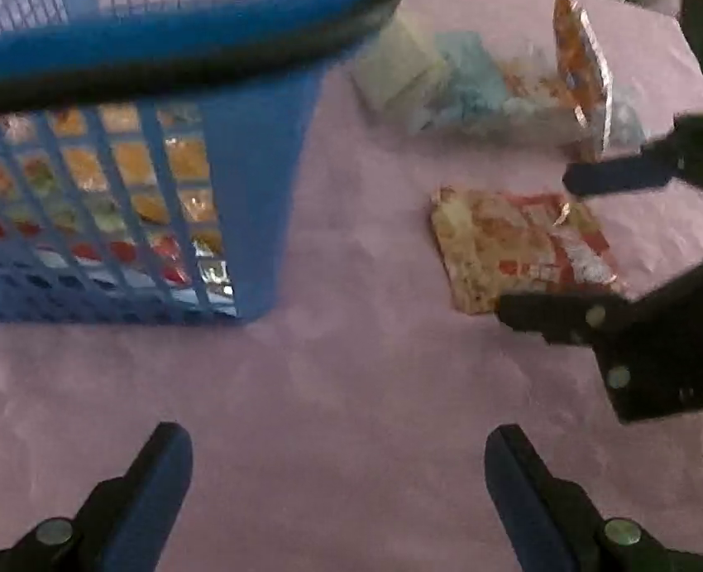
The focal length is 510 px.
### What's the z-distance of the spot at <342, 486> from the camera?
Roughly 15.2 cm.

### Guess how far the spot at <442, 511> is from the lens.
About 15.0 cm.

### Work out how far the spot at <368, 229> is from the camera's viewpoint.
Estimated at 20.8 cm.

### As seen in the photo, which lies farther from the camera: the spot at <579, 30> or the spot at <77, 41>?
the spot at <579, 30>

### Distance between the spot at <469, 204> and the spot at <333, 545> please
Roughly 15.0 cm in a straight line.

